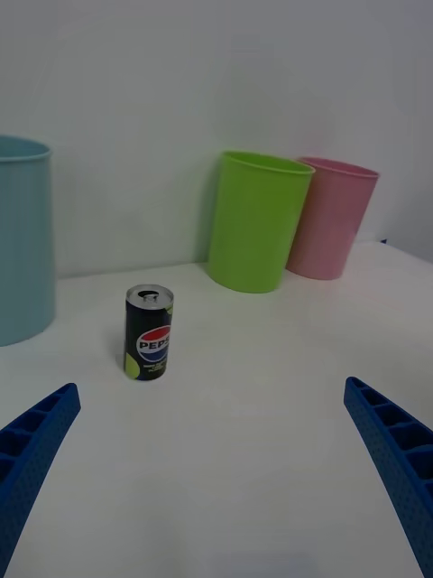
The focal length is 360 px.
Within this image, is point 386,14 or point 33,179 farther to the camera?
point 386,14

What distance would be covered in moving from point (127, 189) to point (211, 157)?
0.535ft

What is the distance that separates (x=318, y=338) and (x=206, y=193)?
1.096 feet

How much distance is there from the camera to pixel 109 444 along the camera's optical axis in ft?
1.089

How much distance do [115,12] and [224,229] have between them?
1.115 ft

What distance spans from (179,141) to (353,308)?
432mm

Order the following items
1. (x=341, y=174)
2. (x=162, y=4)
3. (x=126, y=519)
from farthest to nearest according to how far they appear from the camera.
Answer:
(x=341, y=174) > (x=162, y=4) > (x=126, y=519)

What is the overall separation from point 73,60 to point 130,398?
43.8 cm

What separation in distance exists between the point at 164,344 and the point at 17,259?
19.3cm

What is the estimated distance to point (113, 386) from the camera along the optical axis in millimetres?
402

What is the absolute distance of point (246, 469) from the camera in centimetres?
32.7

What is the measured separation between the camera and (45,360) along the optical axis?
42.5 cm

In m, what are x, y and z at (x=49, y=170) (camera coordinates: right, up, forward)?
(-0.193, 0.140, 0.410)

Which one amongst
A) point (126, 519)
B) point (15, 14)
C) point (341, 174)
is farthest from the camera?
point (341, 174)

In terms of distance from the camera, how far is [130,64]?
498mm

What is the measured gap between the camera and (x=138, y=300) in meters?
0.379

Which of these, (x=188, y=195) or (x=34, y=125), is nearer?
(x=34, y=125)

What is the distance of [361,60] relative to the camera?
0.693 m

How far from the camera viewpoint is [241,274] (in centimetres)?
64.0

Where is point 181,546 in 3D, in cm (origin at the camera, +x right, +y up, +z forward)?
(-2.5, -19.1, 26.2)

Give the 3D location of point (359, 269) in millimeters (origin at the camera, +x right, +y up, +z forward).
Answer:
(346, 51, 848)

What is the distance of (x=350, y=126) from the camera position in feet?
2.522

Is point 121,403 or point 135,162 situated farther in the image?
point 135,162
